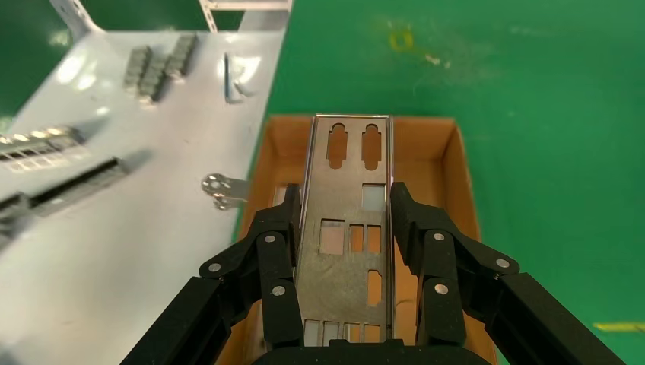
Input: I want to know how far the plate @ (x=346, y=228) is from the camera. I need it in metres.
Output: 0.157m
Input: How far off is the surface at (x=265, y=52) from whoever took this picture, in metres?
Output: 0.638m
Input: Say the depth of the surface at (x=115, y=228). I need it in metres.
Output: 0.459m
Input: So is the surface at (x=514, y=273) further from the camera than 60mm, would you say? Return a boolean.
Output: true
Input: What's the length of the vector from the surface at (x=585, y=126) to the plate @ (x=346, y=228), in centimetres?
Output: 36.0cm
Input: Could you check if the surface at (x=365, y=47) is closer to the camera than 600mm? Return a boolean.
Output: true
